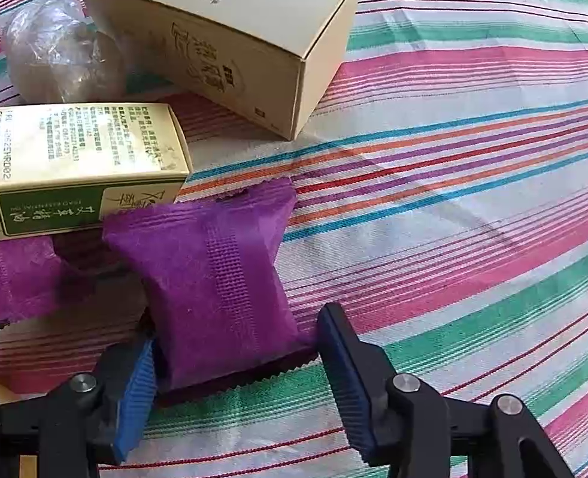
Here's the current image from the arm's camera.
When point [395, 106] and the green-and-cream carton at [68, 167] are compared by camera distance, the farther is point [395, 106].
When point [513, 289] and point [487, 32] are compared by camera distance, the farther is point [487, 32].
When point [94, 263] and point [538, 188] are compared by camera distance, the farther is point [538, 188].
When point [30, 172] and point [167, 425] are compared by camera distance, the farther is point [167, 425].
